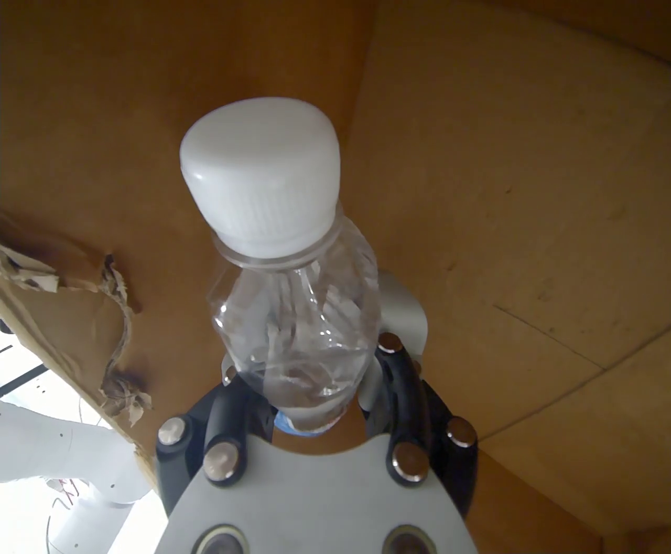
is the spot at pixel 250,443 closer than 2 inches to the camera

nope

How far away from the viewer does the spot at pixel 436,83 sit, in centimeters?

10.2 centimeters

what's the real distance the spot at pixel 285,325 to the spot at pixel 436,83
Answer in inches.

4.7 inches

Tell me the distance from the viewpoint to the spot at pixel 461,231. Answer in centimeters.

12.5 centimeters

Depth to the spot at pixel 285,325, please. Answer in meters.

0.077 meters

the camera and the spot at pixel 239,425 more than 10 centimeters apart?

nope

